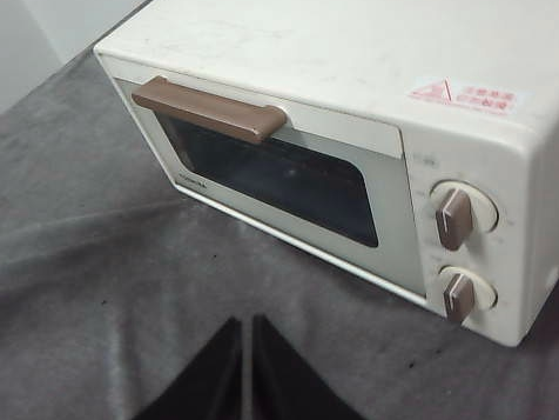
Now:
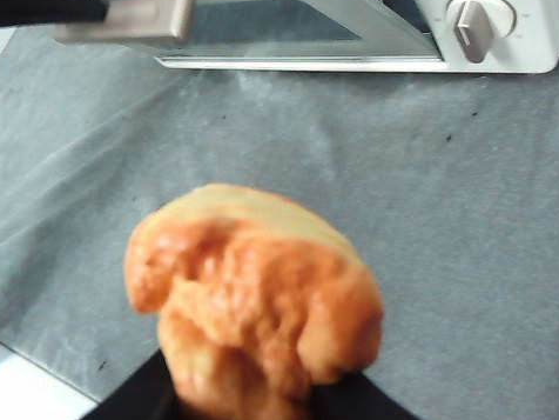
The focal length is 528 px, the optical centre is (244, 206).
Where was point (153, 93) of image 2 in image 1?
[154, 205]
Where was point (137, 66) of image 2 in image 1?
[148, 172]
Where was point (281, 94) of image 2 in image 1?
[274, 258]
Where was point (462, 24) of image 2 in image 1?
[452, 293]
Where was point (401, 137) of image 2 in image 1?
[370, 345]
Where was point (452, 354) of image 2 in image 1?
out of view
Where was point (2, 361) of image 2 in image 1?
out of view
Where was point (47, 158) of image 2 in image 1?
[30, 225]
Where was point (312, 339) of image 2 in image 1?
moved
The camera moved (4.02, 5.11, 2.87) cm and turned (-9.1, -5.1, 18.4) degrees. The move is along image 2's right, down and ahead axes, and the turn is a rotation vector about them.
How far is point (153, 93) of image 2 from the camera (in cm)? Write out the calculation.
Same point in image 1: (154, 205)
Lens distortion: small
With the camera's turn undone = (154, 205) rotated by (9.1, 5.1, -18.4) degrees = (191, 143)
Parallax in y = 143 - 93 = 50 px
Pixels from centre = 143 - 206 = -63 px
Depth = (focal length * move down - pixels from centre * move ahead) / parallax = (528 * 5.11 - (-63) * 2.87) / 50 = (2698.08 - (-180.81)) / 50 = 2878.89 / 50 = 57.6 cm
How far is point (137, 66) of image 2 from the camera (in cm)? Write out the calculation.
Same point in image 1: (148, 172)
Lens distortion: small
With the camera's turn undone = (148, 172) rotated by (9.1, 5.1, -18.4) degrees = (175, 114)
Parallax in y = 114 - 66 = 48 px
Pixels from centre = 114 - 206 = -92 px
Depth = (focal length * move down - pixels from centre * move ahead) / parallax = (528 * 5.11 - (-92) * 2.87) / 48 = (2698.08 - (-264.04)) / 48 = 2962.12 / 48 = 61.7 cm
